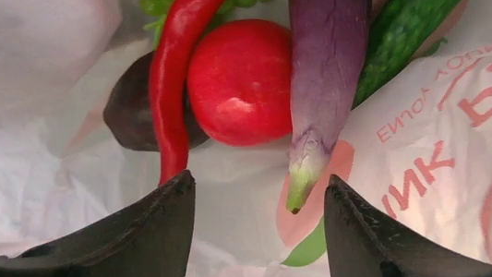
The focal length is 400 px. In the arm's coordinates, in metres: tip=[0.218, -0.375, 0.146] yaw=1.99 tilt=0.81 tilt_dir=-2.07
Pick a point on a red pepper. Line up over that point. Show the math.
Red pepper: pixel (191, 21)
Going straight down, the gripper lands at: (361, 125)
Offset right in the picture ≈ -0.091 m
Offset up in the picture ≈ 0.058 m
Picture right, in the arm's axes = (cos(yaw), sin(yaw)) = (cos(1.99), sin(1.99)) = (-0.407, 0.913)
Picture up, in the arm's axes = (-sin(yaw), cos(yaw)) = (-0.913, -0.407)
Move = offset right × picture right + offset up × picture up = -0.091 × (-0.407, 0.913) + 0.058 × (-0.913, -0.407) = (-0.016, -0.107) m
Goal = tip + move = (0.218, -0.375) + (-0.016, -0.107) = (0.202, -0.482) m
Length of the move = √((-0.016)² + (-0.107)²) = 0.108 m
Lined up before the move (within 0.02 m)? 0.108 ≥ 0.02, so no
